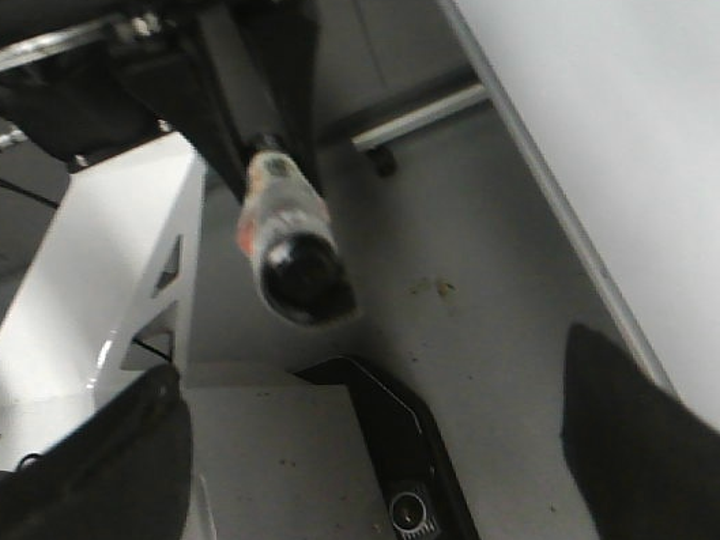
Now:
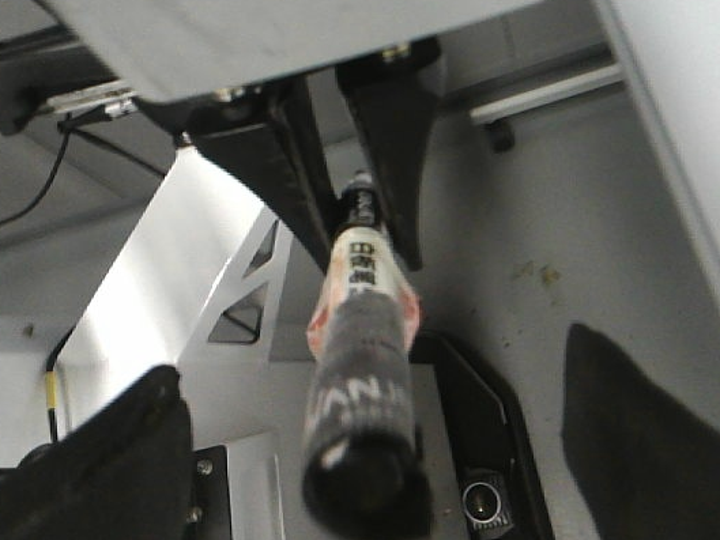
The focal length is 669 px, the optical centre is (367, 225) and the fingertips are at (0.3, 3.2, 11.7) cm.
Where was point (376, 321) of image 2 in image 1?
[295, 188]
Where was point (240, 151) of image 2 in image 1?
[160, 86]
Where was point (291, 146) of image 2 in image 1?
[204, 79]
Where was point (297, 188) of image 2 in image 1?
[212, 120]
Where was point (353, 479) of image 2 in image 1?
[294, 270]
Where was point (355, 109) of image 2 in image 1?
[251, 51]
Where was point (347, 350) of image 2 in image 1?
[274, 196]
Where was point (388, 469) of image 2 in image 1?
[321, 265]
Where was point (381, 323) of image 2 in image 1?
[299, 189]
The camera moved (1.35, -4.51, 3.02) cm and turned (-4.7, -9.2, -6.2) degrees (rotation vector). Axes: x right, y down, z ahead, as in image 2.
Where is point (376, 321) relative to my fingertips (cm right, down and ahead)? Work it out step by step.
Same point in image 1: (295, 188)
Lens distortion: small
Without the rotation = (295, 188) rotated by (4.7, 9.2, 6.2) degrees = (410, 131)
Disparity in y = 131 - 321 = -190 px
Pixels from centre = 131 - 225 = -94 px
Depth = (focal length * move down - pixels from centre * move ahead) / disparity = (669 * (-4.51) - (-94) * 3.02) / (-190) = (-3017.19 - (-283.88)) / (-190) = -2733.31 / (-190) = 14.4 cm
Right of the camera = (x - centre x) * depth / focal length = (376 - 367) * 14.4 / 669 = 0.2 cm
Down from the camera = (y - centre y) * depth / focal length = (321 - 225) * 14.4 / 669 = 2.1 cm
From the fingertips = (right, down, depth) - fingertips = (0.2, 2.1, 14.4) - (0.3, 3.2, 11.7) = (-0.1, -1.1, 2.7) cm
Between the fingers? no
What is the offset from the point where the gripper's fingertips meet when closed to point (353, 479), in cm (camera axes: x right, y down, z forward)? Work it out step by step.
Same point in image 1: (294, 270)
Lens distortion: small
Without the rotation = (294, 270) rotated by (4.7, 9.2, 6.2) degrees = (400, 213)
Disparity in y = 213 - 479 = -266 px
Pixels from centre = 213 - 225 = -12 px
Depth = (focal length * move down - pixels from centre * move ahead) / disparity = (669 * (-4.51) - (-12) * 3.02) / (-266) = (-3017.19 - (-36.24)) / (-266) = -2980.95 / (-266) = 11.2 cm
Right of the camera = (x - centre x) * depth / focal length = (353 - 367) * 11.2 / 669 = -0.2 cm
Down from the camera = (y - centre y) * depth / focal length = (479 - 225) * 11.2 / 669 = 4.3 cm
From the fingertips = (right, down, depth) - fingertips = (-0.2, 4.3, 11.2) - (0.3, 3.2, 11.7) = (-0.5, 1.1, -0.5) cm
Between the fingers? yes
